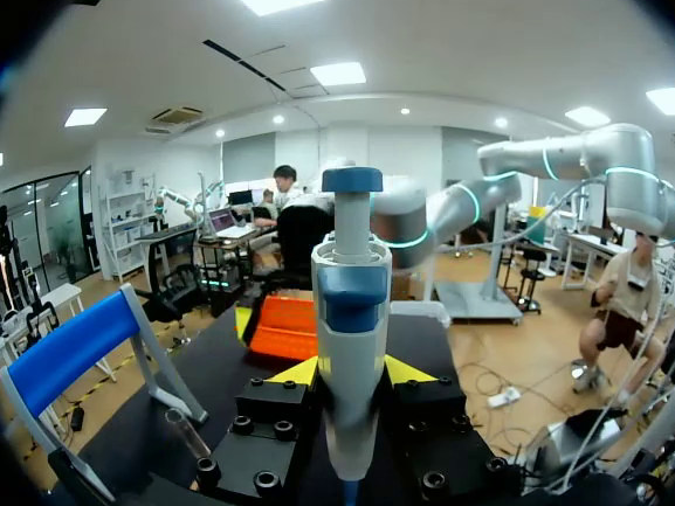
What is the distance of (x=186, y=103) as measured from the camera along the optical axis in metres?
2.67

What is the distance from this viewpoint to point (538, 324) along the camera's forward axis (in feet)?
5.72

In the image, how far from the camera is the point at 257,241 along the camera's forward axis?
267.9cm

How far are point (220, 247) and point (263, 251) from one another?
3.122 ft

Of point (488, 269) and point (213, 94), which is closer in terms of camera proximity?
point (213, 94)

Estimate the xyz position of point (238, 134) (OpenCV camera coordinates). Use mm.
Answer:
(-2350, -2793, 5042)

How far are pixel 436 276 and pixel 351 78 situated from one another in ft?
9.30

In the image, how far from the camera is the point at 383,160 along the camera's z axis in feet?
16.25

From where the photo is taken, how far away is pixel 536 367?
1.23m

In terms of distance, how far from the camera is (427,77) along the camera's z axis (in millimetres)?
2464

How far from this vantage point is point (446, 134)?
4.54 meters

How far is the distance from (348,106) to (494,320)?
12.587 feet

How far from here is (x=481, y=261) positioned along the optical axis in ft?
11.90

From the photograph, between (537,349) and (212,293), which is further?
(212,293)

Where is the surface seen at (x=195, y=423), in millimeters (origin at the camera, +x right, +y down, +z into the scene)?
(-273, 315, 328)

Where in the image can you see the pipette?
[351, 300]

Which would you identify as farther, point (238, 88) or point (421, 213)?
point (238, 88)

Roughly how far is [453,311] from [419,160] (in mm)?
3824
